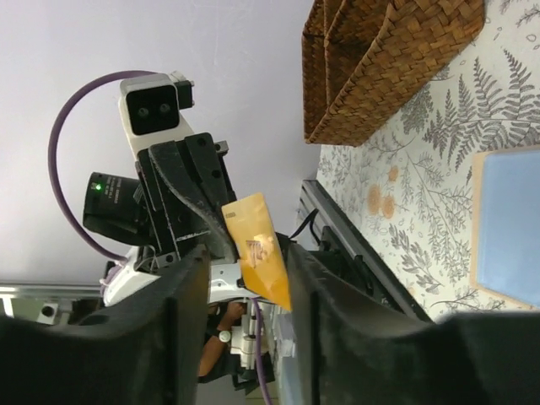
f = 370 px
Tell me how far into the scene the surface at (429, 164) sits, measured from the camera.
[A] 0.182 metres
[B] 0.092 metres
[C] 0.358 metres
[C] 0.358 metres
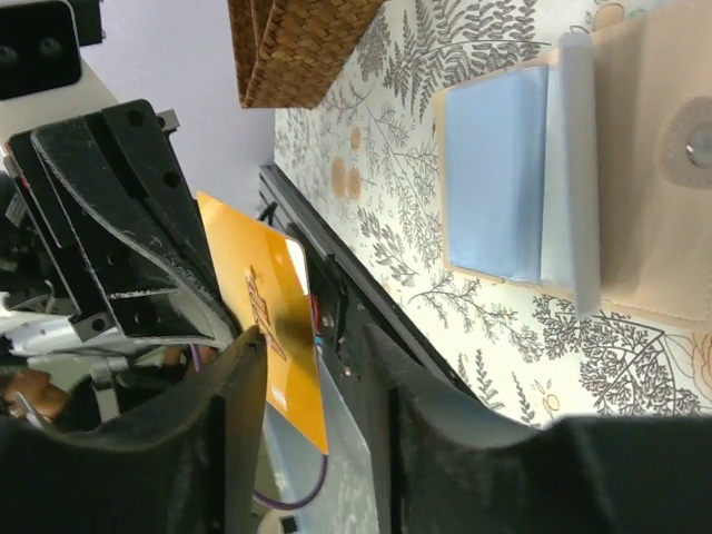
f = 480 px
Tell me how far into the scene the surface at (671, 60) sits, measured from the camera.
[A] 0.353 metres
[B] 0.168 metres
[B] 0.168 metres
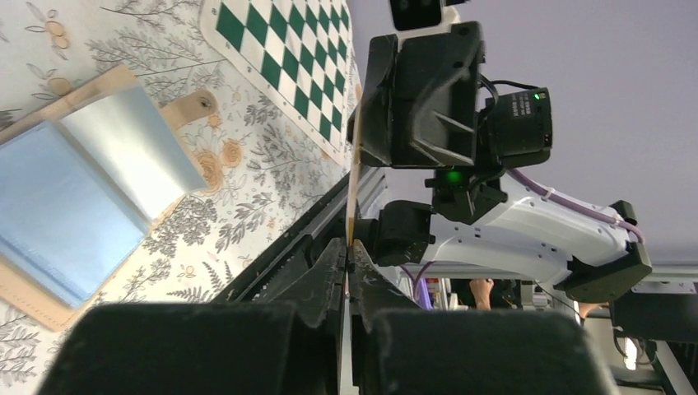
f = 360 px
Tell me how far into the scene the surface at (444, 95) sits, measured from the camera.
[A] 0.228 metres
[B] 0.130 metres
[A] 0.228 metres
